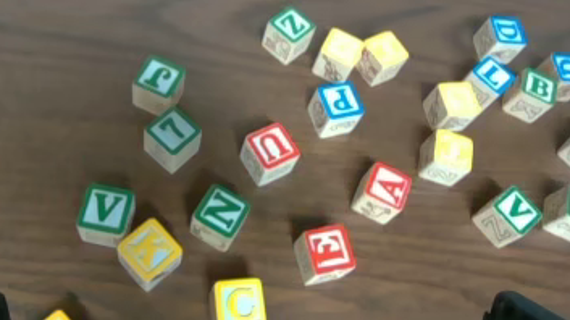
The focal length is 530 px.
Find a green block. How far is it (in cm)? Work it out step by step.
Position in the image: (225, 209)
Edges: (204, 199), (240, 223)
Size in the image = √((240 - 204)² + (223 - 199)²) = 43 px
Real size ≈ 2.9 cm
Distance from the camera = focal length × real size / size in the image = 530 × 2.9 / 43 = 35.7 cm
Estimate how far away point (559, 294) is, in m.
0.388
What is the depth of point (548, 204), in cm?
41.8
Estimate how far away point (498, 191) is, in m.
0.423
